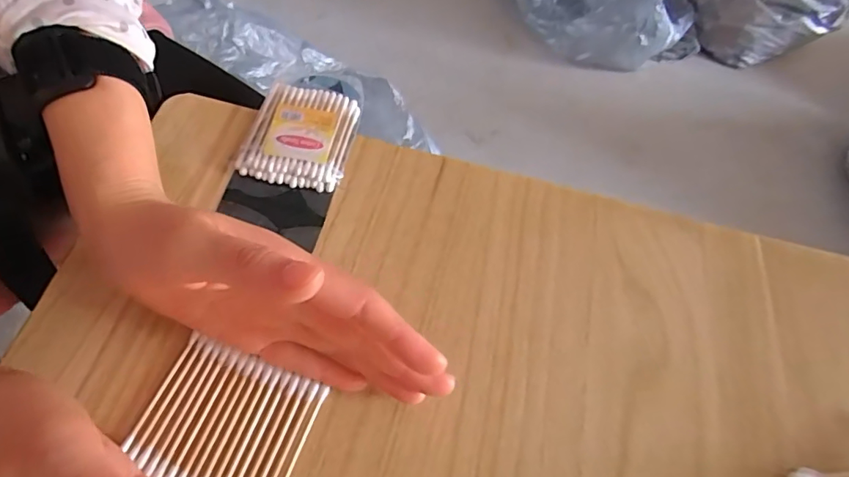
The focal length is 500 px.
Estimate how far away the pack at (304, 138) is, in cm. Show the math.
Endpoints: (240, 148), (342, 177)
True size ≈ 6.9 cm
Size in the image = sqrt((342 - 240)^2 + (177 - 148)^2) = 106 px
Depth = focal length * true size / size in the image = 500 * 6.9 / 106 = 32.5 cm
